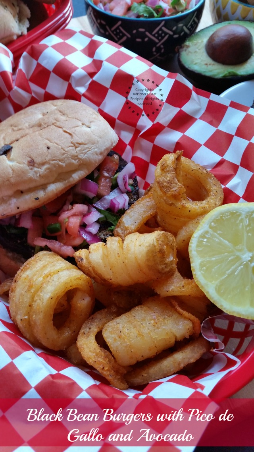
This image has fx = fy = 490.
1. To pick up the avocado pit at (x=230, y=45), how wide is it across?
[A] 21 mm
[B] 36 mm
[B]
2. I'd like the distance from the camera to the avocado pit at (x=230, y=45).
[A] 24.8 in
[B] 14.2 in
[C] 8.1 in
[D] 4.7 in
[B]
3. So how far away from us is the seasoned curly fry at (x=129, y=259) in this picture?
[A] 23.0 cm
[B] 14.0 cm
[A]
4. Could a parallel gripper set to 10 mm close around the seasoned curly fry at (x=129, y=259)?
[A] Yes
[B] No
[B]
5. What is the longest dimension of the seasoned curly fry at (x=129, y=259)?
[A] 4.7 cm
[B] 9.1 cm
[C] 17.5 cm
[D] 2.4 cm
[A]
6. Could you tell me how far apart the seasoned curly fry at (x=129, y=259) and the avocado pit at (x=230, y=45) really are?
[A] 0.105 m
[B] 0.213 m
[B]
